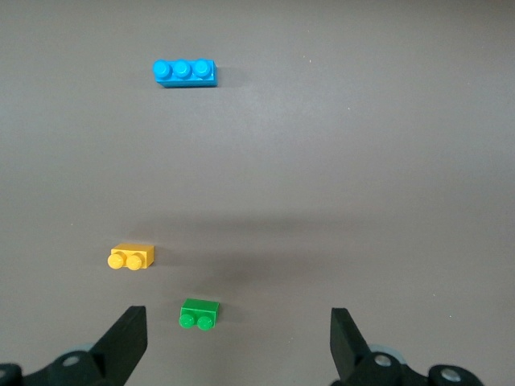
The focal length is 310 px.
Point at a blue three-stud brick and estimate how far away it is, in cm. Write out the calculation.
Position in the image: (181, 72)
Opposite edges: (154, 73), (216, 73)
Apparent size = 216 − 154 = 62 px
Physical size ≈ 9.6 cm
Distance from the camera = focal length × physical size ÷ apparent size = 310 × 9.6 ÷ 62 = 48.0 cm
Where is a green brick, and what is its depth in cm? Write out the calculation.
Position in the image: (197, 313)
Opposite edges: (180, 312), (216, 316)
Apparent size = √((216 − 180)² + (316 − 312)²) = 36 px
Physical size ≈ 6.4 cm
Distance from the camera = focal length × physical size ÷ apparent size = 310 × 6.4 ÷ 36 = 55.1 cm
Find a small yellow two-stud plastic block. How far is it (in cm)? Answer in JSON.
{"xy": [134, 256], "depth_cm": 52.8}
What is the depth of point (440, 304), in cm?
58.2
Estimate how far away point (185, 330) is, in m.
0.59
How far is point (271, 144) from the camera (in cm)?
54.7
